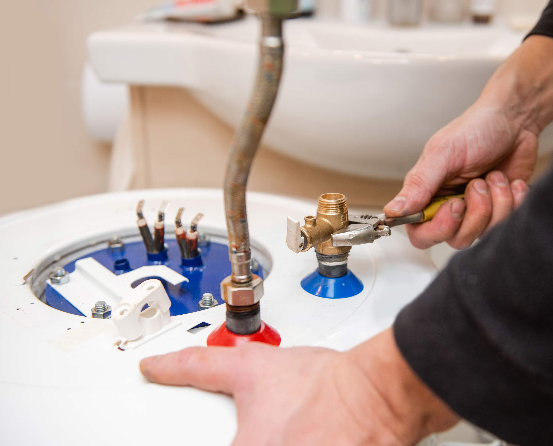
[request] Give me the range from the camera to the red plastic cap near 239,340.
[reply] 16.6 inches
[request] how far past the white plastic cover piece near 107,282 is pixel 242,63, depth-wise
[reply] 6.6 inches
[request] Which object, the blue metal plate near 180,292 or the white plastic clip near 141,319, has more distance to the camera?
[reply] the blue metal plate
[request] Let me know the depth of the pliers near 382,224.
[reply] 20.1 inches
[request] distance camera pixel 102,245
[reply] 23.1 inches
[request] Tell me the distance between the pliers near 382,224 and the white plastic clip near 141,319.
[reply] 7.2 inches
